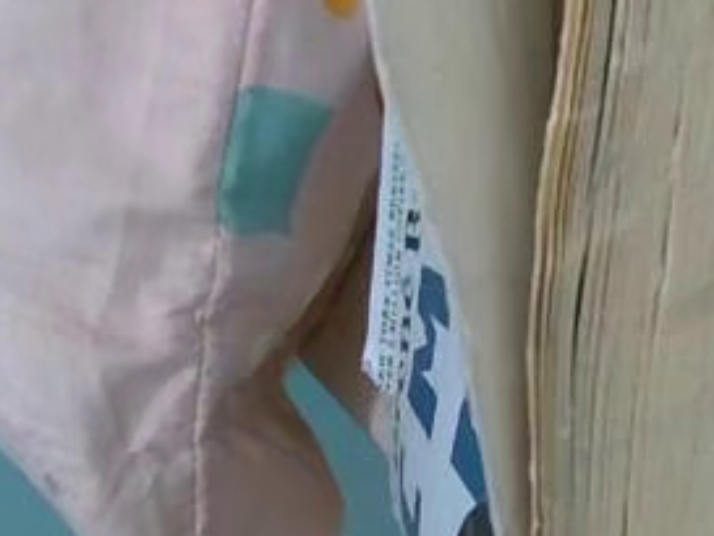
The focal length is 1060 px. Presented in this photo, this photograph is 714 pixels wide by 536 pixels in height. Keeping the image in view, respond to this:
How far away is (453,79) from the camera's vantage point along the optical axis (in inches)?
2.65

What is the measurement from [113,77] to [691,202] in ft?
0.75

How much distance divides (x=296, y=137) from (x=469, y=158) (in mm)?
221

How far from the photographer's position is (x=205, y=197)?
28.0cm

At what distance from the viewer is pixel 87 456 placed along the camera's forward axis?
0.958 ft

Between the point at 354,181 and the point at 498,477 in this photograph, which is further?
the point at 354,181

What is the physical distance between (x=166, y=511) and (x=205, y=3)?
5.37 inches

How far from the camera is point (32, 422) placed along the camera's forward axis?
11.51 inches

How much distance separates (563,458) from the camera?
0.205 feet

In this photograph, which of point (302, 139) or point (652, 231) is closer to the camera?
point (652, 231)

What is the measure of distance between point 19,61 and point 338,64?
0.08 m

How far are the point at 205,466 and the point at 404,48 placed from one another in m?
0.25

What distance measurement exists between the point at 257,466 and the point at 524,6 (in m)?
0.27

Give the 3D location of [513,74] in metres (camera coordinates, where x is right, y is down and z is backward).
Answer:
(0.010, -0.012, -0.067)

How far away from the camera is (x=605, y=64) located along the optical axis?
0.06 m

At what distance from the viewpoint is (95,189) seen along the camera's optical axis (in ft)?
0.91

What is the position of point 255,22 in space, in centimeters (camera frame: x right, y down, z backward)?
(-2.3, -5.9, -26.9)

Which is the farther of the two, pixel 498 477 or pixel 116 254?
pixel 116 254

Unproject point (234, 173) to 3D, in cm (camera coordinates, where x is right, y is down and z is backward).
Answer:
(-3.0, -2.4, -28.0)

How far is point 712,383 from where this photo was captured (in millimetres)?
61

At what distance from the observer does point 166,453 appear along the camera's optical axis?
0.972 ft
